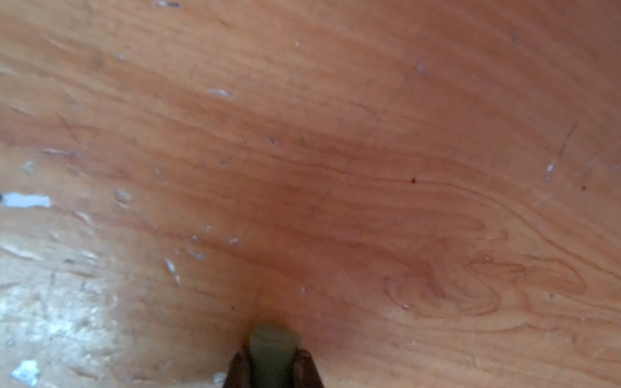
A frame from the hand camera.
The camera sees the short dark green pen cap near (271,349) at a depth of 0.092 m.
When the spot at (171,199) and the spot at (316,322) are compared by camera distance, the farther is the spot at (316,322).
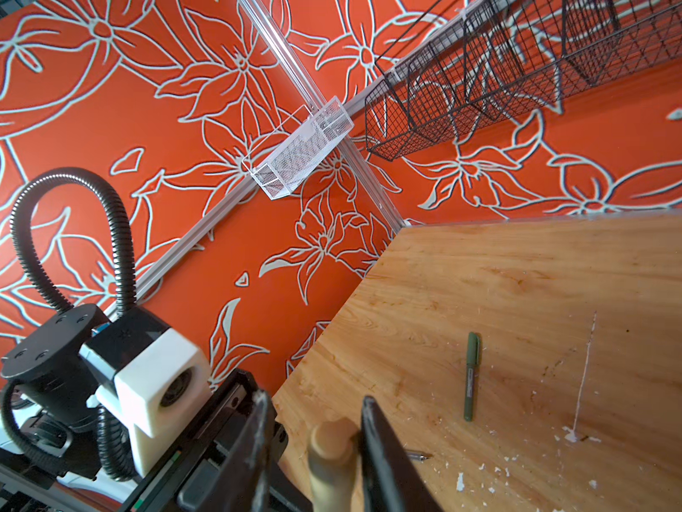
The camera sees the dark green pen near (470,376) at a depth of 0.471 m.
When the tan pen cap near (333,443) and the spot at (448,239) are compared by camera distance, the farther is the spot at (448,239).
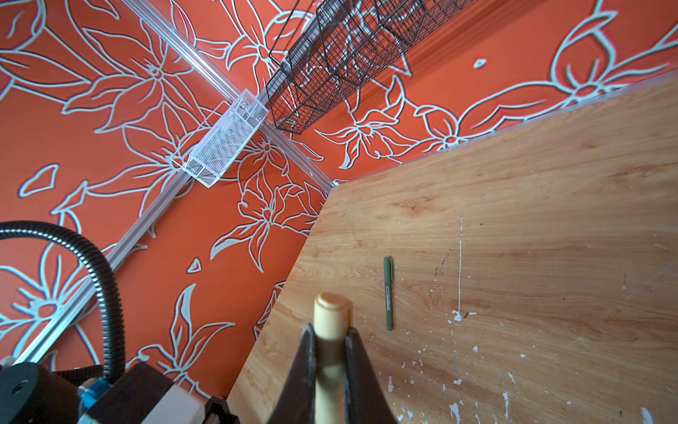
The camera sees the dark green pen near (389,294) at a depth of 0.448 m.
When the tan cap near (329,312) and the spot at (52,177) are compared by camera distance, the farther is the spot at (52,177).
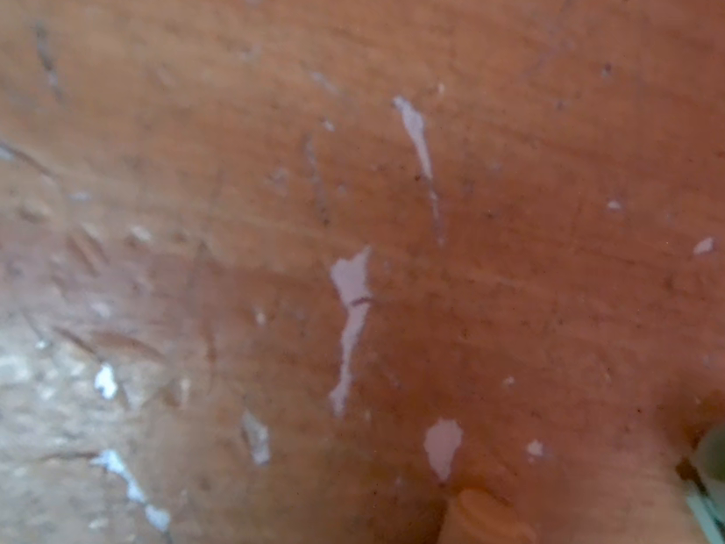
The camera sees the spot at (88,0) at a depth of 0.070 m.
